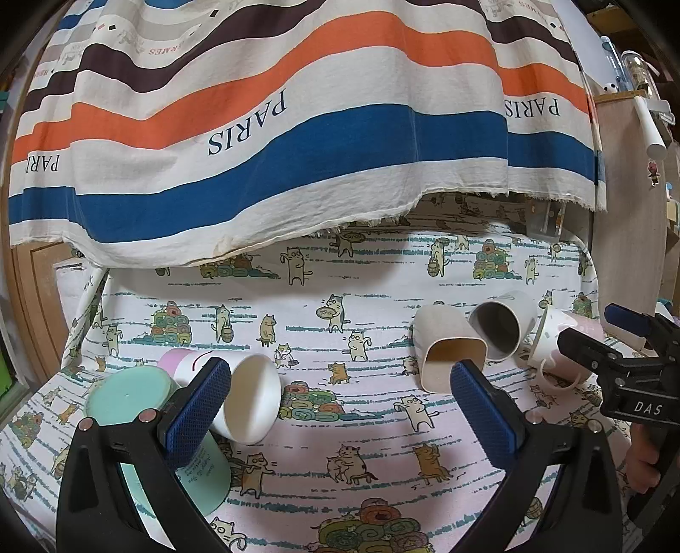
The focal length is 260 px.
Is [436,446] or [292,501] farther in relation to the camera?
[436,446]

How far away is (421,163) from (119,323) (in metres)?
0.501

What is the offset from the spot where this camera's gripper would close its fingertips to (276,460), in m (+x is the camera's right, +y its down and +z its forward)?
(-0.049, 0.106, 0.040)

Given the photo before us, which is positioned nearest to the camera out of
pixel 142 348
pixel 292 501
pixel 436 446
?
pixel 292 501

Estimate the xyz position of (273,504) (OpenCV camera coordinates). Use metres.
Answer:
(-0.045, 0.154, 0.130)

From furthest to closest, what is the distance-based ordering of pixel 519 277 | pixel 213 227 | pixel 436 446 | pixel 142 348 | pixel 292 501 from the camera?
pixel 519 277
pixel 142 348
pixel 213 227
pixel 436 446
pixel 292 501

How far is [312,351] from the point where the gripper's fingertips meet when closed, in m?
0.218

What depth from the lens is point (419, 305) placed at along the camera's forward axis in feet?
1.202

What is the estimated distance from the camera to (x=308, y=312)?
35.0 centimetres

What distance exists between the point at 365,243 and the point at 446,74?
0.270 metres

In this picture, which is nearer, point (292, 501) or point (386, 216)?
point (292, 501)

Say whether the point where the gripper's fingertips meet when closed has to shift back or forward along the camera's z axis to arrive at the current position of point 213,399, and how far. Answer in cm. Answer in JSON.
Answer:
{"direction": "back", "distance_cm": 4.1}

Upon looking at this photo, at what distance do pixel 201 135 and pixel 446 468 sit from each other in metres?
0.447

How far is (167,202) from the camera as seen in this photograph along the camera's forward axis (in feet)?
0.843

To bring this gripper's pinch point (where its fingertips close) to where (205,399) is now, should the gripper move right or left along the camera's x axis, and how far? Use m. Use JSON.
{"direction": "left", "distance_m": 0.050}

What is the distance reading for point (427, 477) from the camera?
15.1 cm

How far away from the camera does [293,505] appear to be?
0.131m

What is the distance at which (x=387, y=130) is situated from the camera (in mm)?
215

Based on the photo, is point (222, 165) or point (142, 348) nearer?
point (222, 165)

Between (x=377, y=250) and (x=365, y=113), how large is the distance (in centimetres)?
18.1

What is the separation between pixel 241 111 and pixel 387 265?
28.4 cm

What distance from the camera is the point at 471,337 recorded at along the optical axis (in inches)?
9.04

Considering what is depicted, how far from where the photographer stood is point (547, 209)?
34.2cm

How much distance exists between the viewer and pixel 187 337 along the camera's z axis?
33.1 centimetres

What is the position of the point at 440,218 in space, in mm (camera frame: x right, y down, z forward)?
(185, -120, 442)

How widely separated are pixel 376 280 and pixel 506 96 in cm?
42.3

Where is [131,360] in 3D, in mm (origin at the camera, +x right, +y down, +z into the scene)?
(-324, 119, 300)
